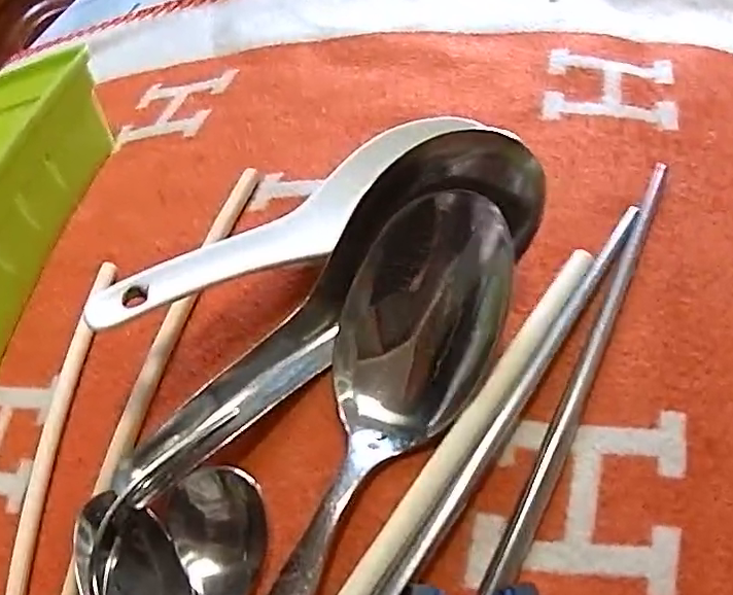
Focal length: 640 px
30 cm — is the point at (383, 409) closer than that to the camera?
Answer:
yes
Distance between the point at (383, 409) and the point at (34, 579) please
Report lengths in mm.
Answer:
108 mm
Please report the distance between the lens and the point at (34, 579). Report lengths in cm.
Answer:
14.4 cm
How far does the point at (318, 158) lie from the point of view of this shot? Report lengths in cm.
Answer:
21.0 cm
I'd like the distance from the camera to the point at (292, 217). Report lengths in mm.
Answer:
177 mm
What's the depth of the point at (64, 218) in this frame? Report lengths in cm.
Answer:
22.6 cm
